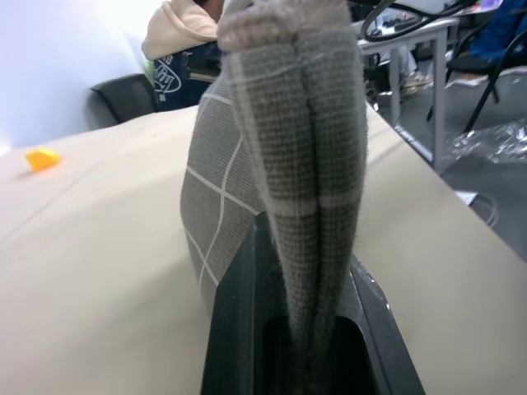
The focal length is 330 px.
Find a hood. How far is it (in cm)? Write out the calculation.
Location: (179, 26)
Edges: (148, 34), (207, 15)
Size in the image = √((207 - 148)² + (34 - 15)²) = 62 px
Real size ≈ 19.1 cm
Depth = focal length · real size / size in the image = 330 · 19.1 / 62 = 101.7 cm
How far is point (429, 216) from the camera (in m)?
0.195
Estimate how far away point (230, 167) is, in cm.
11.7
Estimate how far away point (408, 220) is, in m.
0.196
